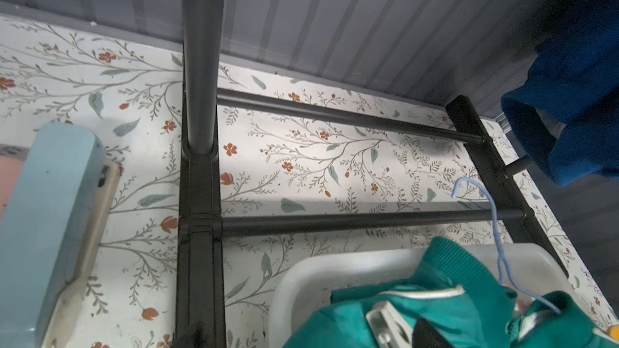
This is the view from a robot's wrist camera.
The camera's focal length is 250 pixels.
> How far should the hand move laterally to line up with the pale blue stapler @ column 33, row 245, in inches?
About 6.8 inches to the left, I think.
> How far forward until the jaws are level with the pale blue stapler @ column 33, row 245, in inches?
Approximately 2.4 inches.
